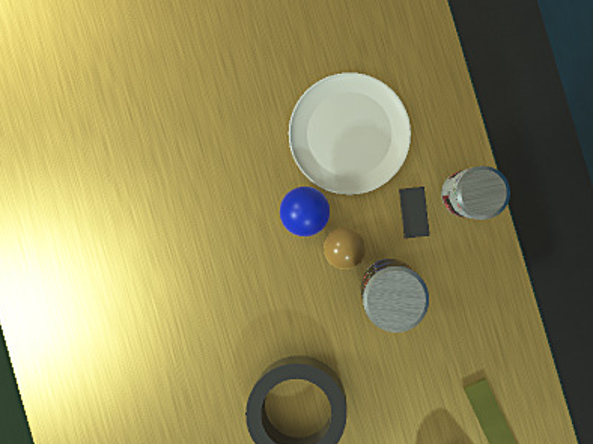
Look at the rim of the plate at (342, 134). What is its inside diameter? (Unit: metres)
0.134 m
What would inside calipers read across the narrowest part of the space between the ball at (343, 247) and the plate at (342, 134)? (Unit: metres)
0.037 m
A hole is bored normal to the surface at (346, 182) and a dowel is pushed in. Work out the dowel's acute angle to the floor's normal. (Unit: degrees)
20°
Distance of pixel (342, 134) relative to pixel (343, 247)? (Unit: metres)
0.133 m
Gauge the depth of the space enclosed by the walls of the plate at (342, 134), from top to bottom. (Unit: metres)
0.009 m
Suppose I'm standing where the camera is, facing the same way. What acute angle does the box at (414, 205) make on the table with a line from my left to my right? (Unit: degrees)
84°
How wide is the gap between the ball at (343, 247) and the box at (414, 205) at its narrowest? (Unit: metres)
0.045 m
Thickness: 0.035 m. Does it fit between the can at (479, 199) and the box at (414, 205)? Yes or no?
no
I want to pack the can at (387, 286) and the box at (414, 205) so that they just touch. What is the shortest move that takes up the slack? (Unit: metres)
0.025 m
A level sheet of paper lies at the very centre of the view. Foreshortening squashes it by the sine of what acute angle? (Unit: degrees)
87°
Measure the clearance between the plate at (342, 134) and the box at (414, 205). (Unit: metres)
0.015 m
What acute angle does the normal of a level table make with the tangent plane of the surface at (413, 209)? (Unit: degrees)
90°
